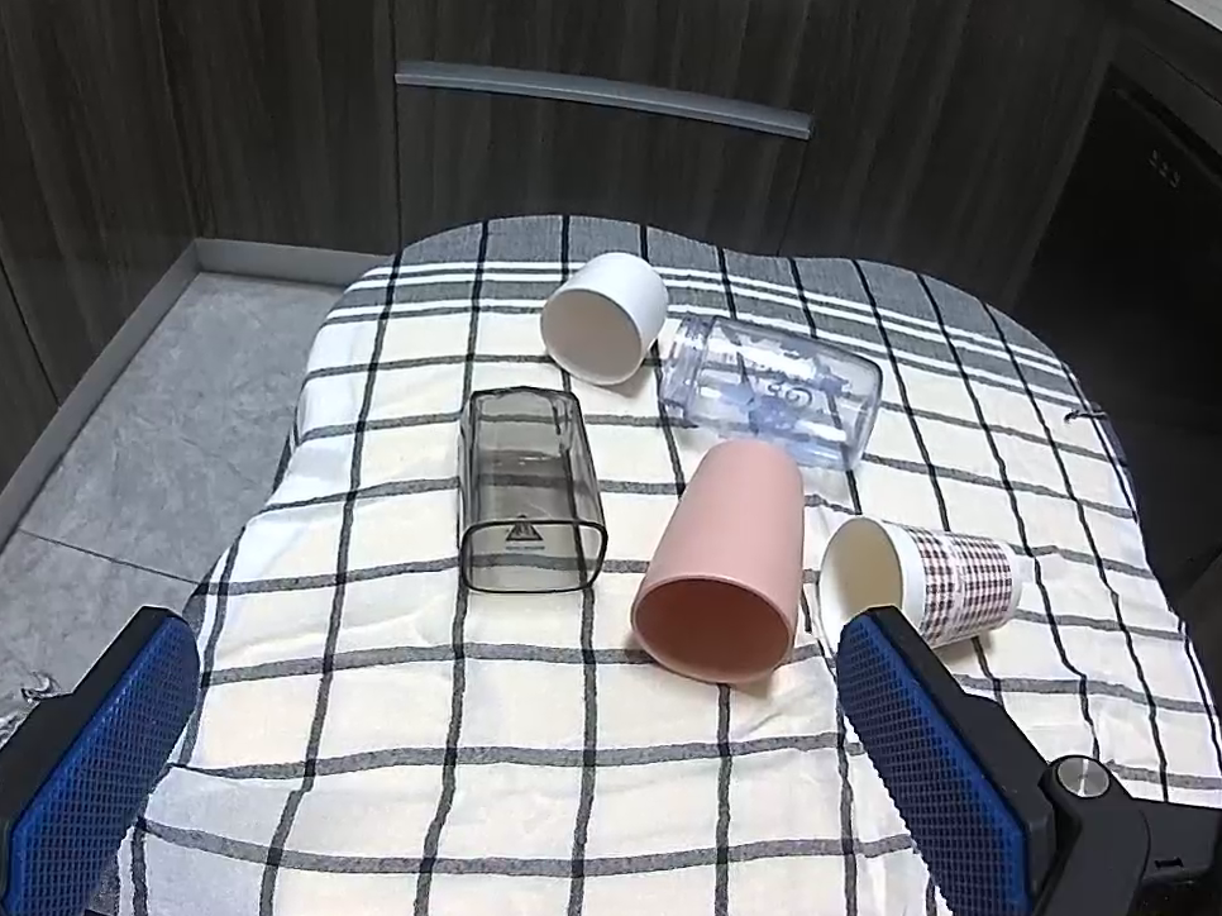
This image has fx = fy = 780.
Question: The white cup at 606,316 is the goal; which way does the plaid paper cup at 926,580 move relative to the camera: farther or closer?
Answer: Farther

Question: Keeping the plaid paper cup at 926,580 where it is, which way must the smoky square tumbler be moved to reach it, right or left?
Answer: Right

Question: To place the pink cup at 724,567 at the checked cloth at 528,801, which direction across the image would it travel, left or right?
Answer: Left

